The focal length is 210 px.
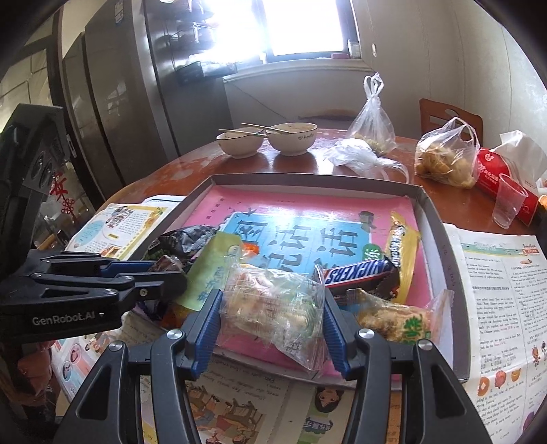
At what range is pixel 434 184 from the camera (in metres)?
0.29

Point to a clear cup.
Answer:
(509, 202)

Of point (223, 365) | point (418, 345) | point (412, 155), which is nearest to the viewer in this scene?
point (418, 345)

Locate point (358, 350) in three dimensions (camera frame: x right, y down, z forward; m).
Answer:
(0.035, 0.045, 0.071)

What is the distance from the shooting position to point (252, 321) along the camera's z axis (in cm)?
9.7

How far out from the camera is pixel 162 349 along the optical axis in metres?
0.07

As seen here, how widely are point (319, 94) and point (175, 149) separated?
864mm

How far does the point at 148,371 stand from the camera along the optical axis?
6.2 centimetres

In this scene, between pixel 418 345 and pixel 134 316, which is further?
pixel 134 316

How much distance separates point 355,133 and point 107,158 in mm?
1315

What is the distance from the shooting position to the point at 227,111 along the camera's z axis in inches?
45.35

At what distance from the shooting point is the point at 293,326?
3.73 inches

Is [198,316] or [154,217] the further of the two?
[154,217]

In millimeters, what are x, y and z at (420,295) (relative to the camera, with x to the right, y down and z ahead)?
(126, 48, 140)

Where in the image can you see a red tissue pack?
[492,178]

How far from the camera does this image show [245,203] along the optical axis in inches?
11.11

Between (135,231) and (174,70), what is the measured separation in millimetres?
882

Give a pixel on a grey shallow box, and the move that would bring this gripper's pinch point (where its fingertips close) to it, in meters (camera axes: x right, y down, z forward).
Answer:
(441, 239), offset (0.163, -0.036, 0.025)

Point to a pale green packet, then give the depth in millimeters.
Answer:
(212, 269), 168 millimeters

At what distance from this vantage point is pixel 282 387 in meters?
0.12

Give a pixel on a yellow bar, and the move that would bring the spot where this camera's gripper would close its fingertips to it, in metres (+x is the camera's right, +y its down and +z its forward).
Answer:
[400, 242], offset (0.104, -0.033, 0.020)

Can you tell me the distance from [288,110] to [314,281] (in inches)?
51.24
